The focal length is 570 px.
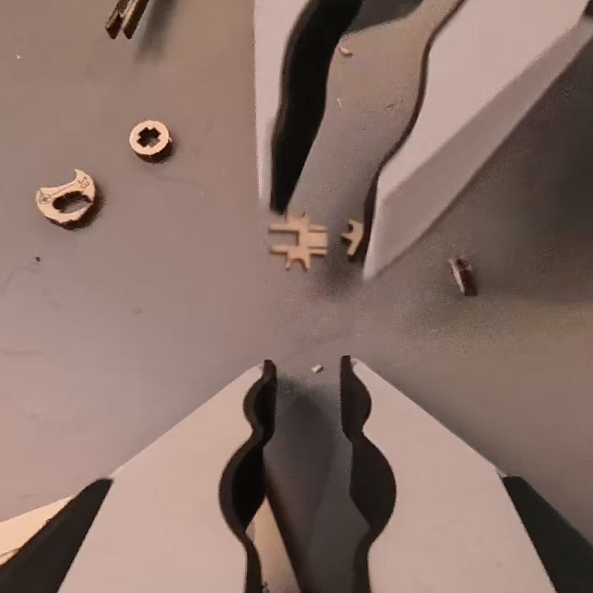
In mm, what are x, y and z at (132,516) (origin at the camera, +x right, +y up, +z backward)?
(-25, -35, -81)

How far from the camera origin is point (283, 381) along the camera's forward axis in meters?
0.16

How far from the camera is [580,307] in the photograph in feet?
0.53

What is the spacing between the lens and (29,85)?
208mm

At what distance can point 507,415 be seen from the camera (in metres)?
0.15

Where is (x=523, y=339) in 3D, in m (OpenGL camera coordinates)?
(0.064, -0.015, -0.157)

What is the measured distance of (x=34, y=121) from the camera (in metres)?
0.20

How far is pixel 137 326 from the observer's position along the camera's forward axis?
0.17 m

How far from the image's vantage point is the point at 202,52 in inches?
8.24

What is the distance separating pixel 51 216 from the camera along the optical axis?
0.18m

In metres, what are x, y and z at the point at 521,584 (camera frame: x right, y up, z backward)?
(0.030, -0.039, -0.067)

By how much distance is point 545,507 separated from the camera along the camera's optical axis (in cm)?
8.2
